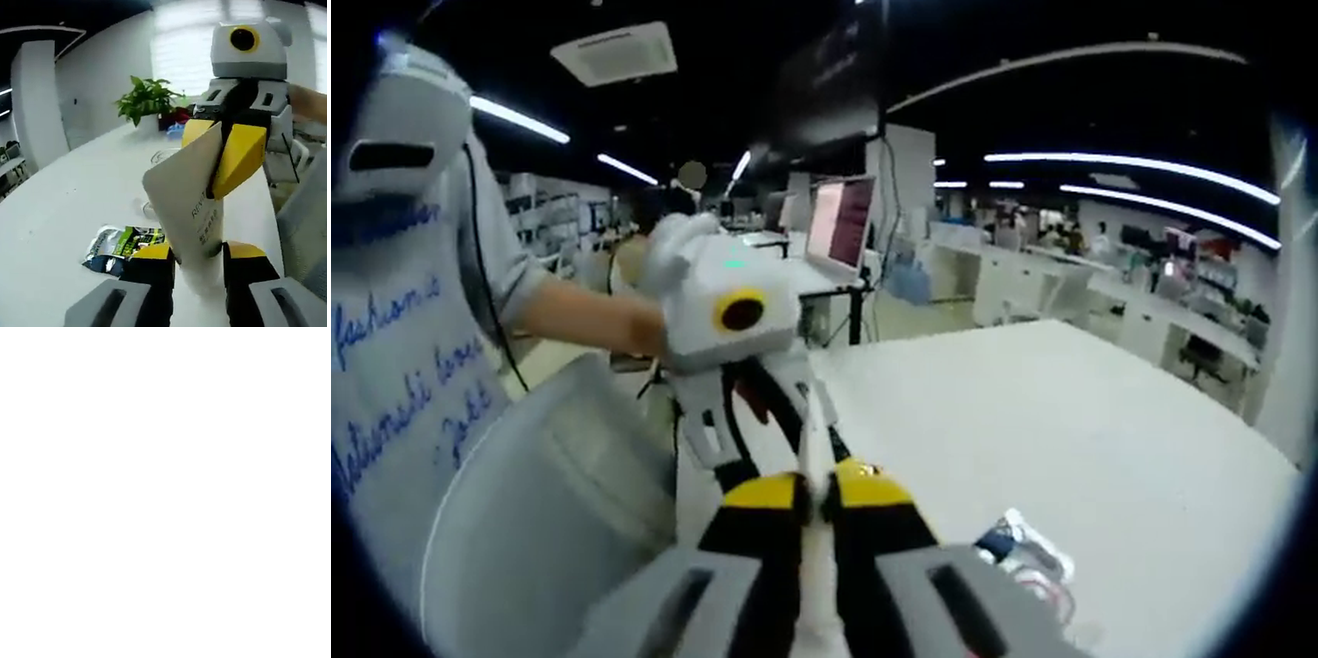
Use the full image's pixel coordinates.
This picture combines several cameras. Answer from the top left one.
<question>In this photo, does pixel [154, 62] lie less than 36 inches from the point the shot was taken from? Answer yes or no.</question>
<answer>no</answer>
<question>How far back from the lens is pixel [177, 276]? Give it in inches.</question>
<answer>7.9 inches</answer>
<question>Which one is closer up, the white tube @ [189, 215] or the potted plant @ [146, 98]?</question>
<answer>the white tube</answer>
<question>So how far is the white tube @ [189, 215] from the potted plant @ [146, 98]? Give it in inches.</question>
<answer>36.8 inches</answer>
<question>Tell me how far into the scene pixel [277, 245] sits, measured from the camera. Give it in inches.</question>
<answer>7.8 inches</answer>
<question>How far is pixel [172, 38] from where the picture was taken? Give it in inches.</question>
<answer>72.7 inches</answer>
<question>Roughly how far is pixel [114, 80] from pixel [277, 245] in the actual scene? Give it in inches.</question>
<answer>110.5 inches</answer>
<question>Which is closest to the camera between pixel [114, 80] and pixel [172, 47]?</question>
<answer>pixel [172, 47]</answer>
